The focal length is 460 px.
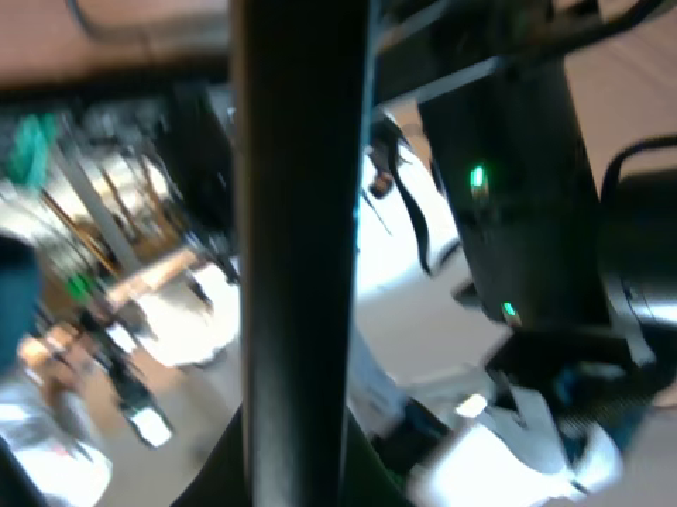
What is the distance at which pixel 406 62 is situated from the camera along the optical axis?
155 mm

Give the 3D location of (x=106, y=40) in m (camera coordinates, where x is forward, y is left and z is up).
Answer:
(0.285, 0.152, 0.140)

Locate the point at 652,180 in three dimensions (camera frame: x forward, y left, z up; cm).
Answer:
(16.4, -10.5, 2.5)

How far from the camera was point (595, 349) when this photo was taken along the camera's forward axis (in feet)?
0.64

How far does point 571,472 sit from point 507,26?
19.3 centimetres

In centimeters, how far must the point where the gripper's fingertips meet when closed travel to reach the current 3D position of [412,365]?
416.8

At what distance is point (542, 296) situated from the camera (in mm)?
196

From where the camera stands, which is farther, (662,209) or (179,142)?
(179,142)

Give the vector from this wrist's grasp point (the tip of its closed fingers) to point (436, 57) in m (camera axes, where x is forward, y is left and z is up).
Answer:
(0.053, -0.040, 0.096)

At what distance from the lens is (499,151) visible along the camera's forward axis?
180 millimetres

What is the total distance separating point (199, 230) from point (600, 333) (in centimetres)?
28.9

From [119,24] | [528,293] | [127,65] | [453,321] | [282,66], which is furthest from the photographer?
[453,321]

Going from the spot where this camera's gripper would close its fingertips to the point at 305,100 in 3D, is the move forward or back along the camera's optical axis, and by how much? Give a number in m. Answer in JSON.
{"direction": "back", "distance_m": 0.049}

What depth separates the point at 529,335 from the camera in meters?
0.21

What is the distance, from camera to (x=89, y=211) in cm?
159.4

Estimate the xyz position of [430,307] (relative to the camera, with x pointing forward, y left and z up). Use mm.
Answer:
(3923, -760, -454)

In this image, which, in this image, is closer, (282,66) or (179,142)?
(282,66)

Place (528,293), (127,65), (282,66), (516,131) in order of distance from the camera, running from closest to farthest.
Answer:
(282,66) → (516,131) → (528,293) → (127,65)

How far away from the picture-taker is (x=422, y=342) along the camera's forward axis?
158.27 inches

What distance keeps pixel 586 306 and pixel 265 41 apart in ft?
0.61

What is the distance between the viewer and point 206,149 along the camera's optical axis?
0.38m

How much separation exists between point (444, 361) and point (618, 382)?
395.2 cm

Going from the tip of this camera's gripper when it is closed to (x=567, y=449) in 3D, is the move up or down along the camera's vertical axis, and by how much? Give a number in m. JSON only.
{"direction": "down", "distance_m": 0.053}

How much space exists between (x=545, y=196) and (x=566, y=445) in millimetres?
111

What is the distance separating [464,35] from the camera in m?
0.14

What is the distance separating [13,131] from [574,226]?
327 millimetres

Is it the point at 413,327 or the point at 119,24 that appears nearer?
the point at 119,24
